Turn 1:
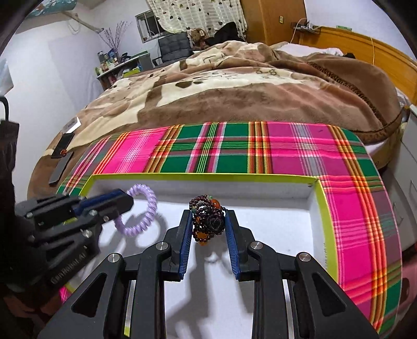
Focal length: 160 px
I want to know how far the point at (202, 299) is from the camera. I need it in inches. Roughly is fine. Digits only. 4
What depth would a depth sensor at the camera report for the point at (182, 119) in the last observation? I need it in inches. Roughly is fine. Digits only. 17
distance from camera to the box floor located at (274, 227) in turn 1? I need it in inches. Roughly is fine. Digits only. 5
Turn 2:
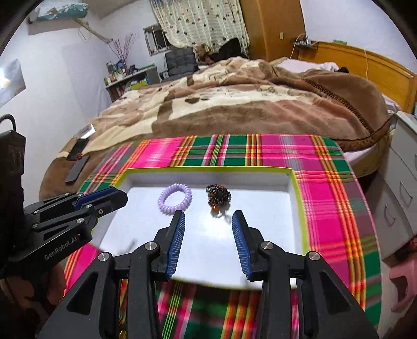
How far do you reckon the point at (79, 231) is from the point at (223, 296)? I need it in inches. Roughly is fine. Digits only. 6
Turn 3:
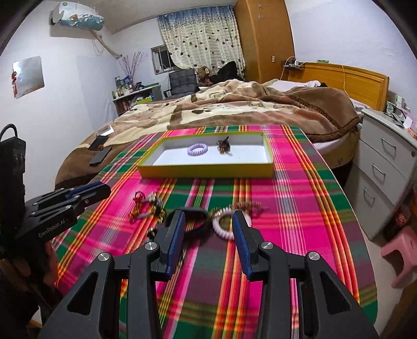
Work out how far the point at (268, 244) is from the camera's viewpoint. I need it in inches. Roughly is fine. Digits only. 3
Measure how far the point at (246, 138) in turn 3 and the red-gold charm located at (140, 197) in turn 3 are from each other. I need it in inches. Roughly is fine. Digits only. 11
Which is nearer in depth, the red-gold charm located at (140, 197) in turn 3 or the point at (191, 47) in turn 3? red-gold charm located at (140, 197) in turn 3
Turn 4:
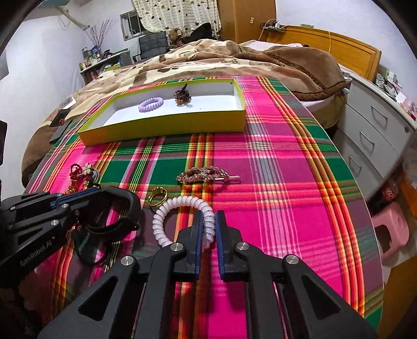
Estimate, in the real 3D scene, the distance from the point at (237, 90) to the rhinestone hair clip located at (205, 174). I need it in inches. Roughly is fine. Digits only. 7
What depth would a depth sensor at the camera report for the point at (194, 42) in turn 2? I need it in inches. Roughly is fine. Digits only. 70
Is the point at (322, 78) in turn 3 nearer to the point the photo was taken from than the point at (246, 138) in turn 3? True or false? False.
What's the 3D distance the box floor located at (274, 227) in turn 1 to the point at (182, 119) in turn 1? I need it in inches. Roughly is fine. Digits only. 15
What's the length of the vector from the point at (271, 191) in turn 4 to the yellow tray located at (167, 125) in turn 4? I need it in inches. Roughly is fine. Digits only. 6
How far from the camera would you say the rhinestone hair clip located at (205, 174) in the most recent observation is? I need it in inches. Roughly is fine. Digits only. 6
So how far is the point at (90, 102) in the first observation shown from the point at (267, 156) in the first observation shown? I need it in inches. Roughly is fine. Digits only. 89
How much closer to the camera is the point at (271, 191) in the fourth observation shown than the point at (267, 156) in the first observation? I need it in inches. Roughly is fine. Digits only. 2
